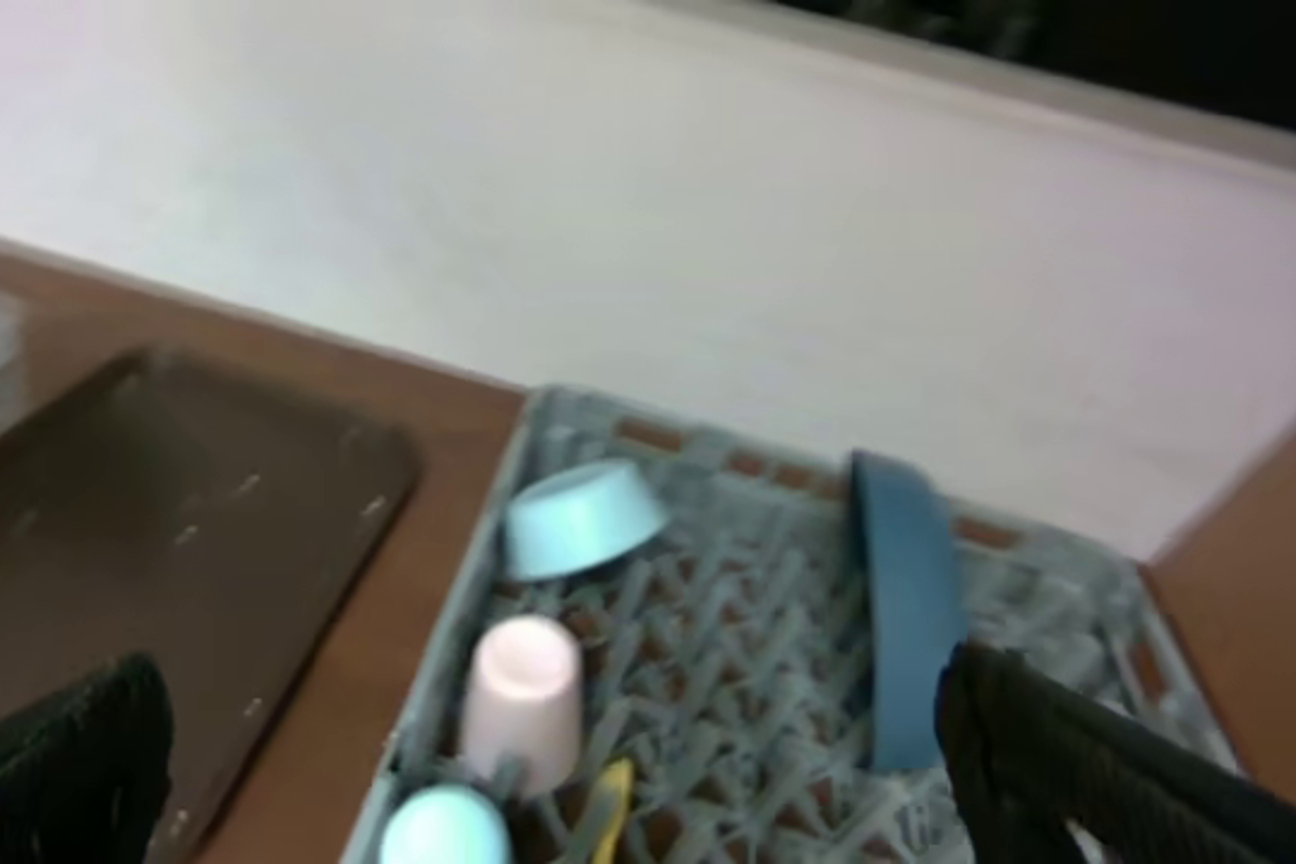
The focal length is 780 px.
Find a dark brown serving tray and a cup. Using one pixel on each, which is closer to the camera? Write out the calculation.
Dark brown serving tray: at (164, 524), depth ≈ 58.1 cm
Cup: at (522, 721), depth ≈ 42.1 cm
Compare the depths: 42.1 < 58.1
Closer to the camera: cup
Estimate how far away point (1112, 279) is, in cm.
60.2
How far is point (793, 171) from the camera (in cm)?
60.6
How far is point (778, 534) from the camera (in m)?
0.649
